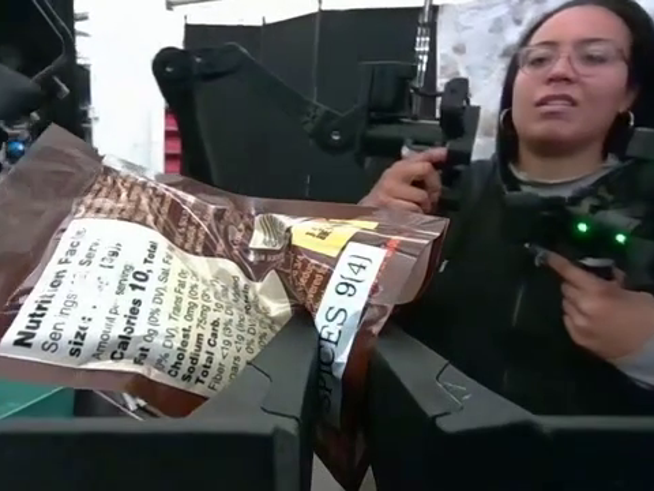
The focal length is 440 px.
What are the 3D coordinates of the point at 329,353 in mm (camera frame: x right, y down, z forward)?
(0, 23, 92)

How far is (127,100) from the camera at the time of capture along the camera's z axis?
337.9cm

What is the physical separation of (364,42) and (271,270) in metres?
1.74

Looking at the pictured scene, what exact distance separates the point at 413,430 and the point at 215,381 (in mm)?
51

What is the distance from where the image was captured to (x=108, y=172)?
0.14 meters

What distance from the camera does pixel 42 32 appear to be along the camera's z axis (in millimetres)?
169

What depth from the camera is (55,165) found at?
5.54 inches

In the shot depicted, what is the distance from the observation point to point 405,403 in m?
0.07

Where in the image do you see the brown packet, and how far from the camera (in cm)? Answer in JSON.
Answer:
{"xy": [169, 300], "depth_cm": 11.3}

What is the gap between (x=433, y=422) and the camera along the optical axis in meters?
0.06

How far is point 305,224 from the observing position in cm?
11.6

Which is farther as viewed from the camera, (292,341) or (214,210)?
(214,210)

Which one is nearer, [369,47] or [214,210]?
[214,210]

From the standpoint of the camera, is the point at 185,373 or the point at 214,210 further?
the point at 214,210

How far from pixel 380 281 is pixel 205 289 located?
0.04 m

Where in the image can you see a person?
(496,300)

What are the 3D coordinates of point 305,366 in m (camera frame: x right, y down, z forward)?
(-0.004, 0.020, 0.074)

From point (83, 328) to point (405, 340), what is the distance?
8.4 cm

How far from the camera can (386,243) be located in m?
0.11
